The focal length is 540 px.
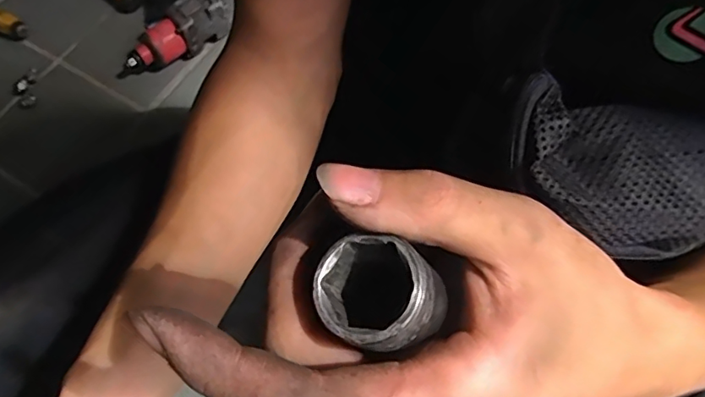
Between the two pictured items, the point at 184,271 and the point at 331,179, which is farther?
the point at 184,271

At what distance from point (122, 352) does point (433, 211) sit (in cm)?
20.8

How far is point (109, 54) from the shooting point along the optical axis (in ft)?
2.872

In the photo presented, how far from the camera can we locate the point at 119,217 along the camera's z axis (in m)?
0.372

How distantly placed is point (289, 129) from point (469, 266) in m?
0.197

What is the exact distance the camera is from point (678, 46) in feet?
0.770

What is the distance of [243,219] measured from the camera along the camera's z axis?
305 mm

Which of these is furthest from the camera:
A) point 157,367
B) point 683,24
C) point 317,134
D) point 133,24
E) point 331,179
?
point 133,24

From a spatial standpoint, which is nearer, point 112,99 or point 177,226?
point 177,226

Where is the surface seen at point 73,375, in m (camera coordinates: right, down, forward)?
(-0.143, 0.091, 0.259)

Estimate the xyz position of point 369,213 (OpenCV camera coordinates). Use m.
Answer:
(0.004, 0.004, 0.134)

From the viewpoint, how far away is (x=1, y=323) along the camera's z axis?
0.350 metres

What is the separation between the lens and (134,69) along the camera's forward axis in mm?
849

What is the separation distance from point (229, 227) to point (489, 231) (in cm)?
19.1

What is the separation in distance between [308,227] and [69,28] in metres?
0.932

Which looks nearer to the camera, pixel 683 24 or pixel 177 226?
pixel 683 24

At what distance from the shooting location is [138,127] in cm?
83.0

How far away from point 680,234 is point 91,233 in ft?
1.139

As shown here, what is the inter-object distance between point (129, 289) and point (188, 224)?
47mm

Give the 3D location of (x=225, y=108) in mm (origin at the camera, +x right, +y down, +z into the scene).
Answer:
(-76, -53, 314)

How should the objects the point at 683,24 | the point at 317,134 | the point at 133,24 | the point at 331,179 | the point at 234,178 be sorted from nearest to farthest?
the point at 331,179 → the point at 683,24 → the point at 234,178 → the point at 317,134 → the point at 133,24

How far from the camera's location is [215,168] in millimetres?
304

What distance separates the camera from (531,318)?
0.457ft
